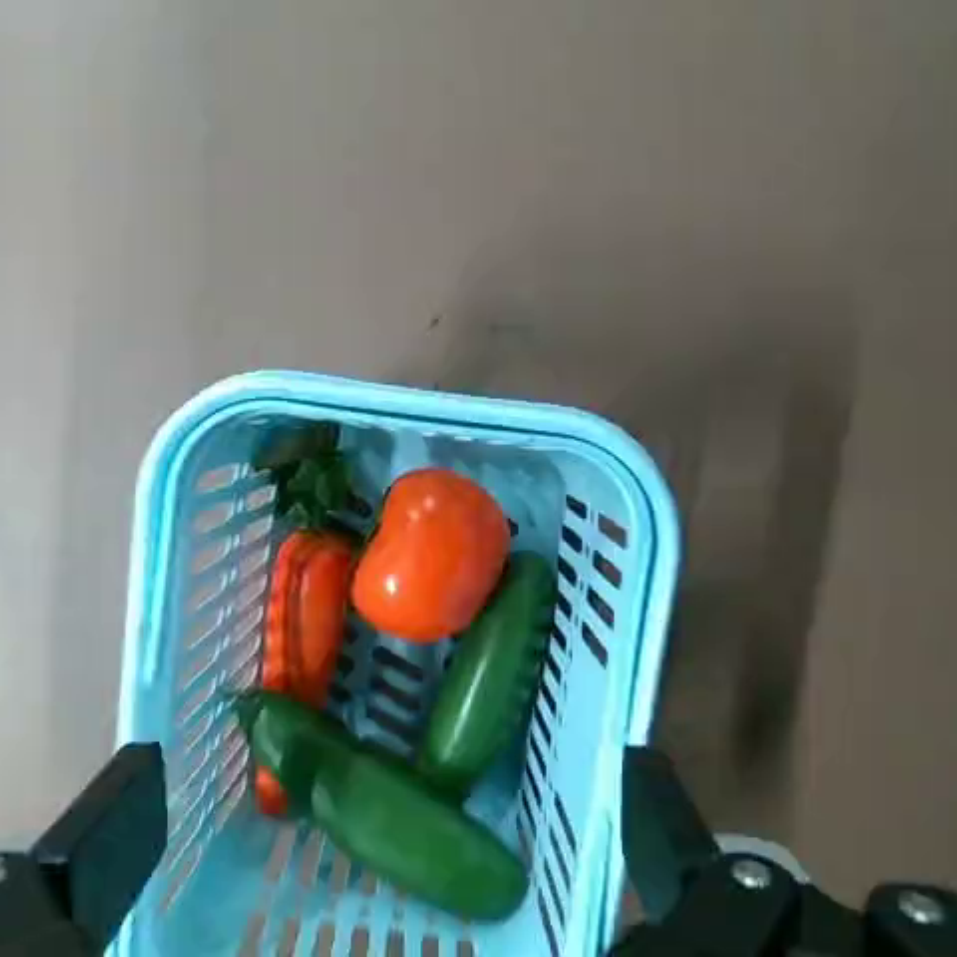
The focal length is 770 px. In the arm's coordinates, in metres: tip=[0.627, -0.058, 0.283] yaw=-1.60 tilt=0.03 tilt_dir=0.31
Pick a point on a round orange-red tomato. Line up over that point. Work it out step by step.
Round orange-red tomato: at (429, 557)
Where the gripper would land: (428, 559)
Error right in the picture ~ 0.001 m
Error up in the picture ~ 0.001 m
Picture right, in the arm's axes = (cos(yaw), sin(yaw)) = (cos(-1.60), sin(-1.60)) = (-0.029, -1.000)
Picture up, in the arm's axes = (-sin(yaw), cos(yaw)) = (1.000, -0.029)
Move = error right * picture right + error up * picture up = 0.001 * (-0.029, -1.000) + 0.001 * (1.000, -0.029) = (0.001, -0.001) m
New position = tip + move = (0.627, -0.058) + (0.001, -0.001) = (0.628, -0.059) m
Length of the move = sqrt(0.001**2 + (-0.001)**2) = 0.001 m
Lined up before the move (within 0.02 m)? 0.001 < 0.02, so yes
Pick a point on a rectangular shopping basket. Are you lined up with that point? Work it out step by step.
Rectangular shopping basket: at (397, 399)
Where the gripper would land: (428, 559)
Error right in the picture ~ -0.008 m
Error up in the picture ~ 0.073 m
Picture right, in the arm's axes = (cos(yaw), sin(yaw)) = (cos(-1.60), sin(-1.60)) = (-0.029, -1.000)
Picture up, in the arm's axes = (-sin(yaw), cos(yaw)) = (1.000, -0.029)
Move = error right * picture right + error up * picture up = -0.008 * (-0.029, -1.000) + 0.073 * (1.000, -0.029) = (0.073, 0.006) m
New position = tip + move = (0.627, -0.058) + (0.073, 0.006) = (0.700, -0.052) m
Length of the move = sqrt(0.073**2 + 0.006**2) = 0.073 m
Lined up (within 0.02 m)? 0.073 >= 0.02, so no
